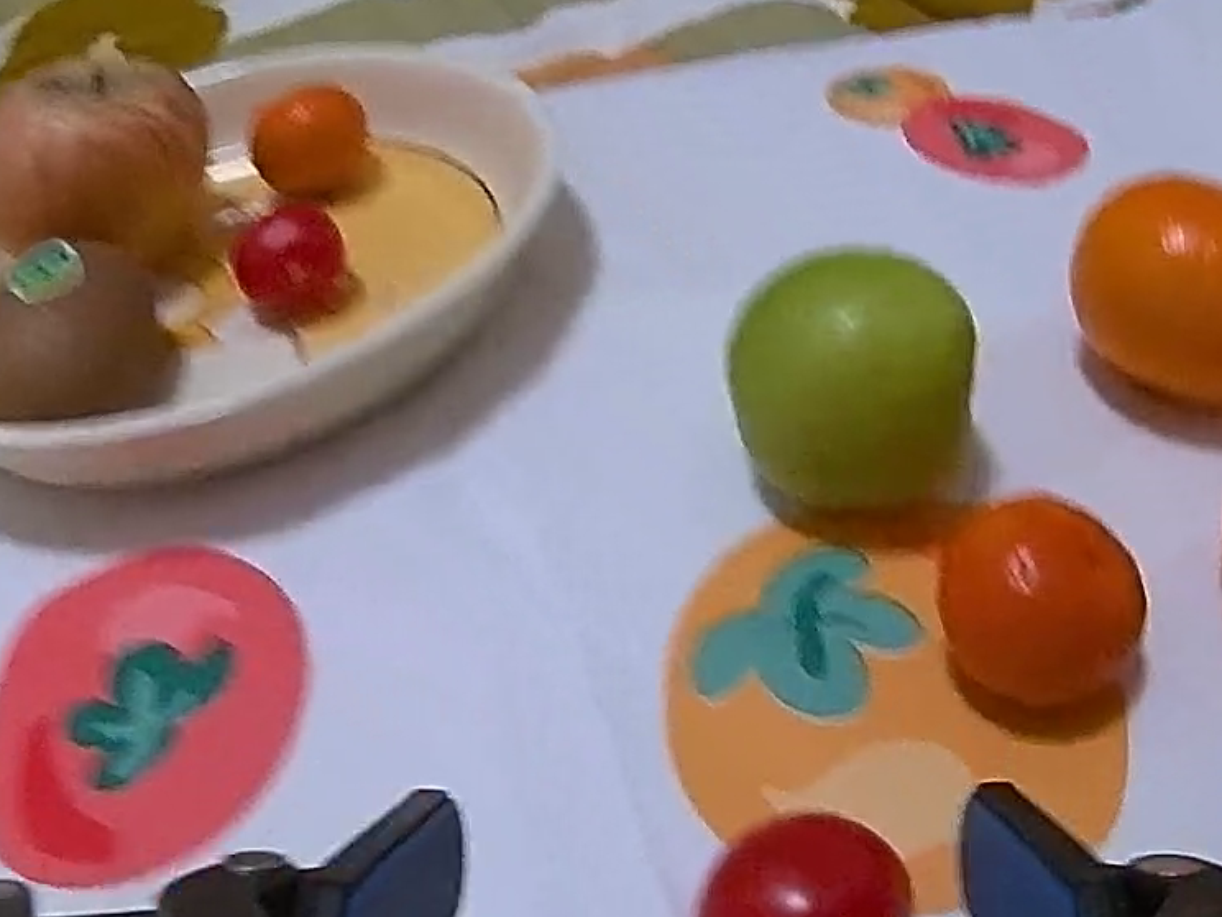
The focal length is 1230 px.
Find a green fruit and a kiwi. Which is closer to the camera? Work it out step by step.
Green fruit: at (848, 364), depth ≈ 22.7 cm
Kiwi: at (73, 340), depth ≈ 25.3 cm
Depths: 22.7 < 25.3
Answer: green fruit
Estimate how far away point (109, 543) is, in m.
0.257
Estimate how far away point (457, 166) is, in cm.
35.1
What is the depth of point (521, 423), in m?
0.279
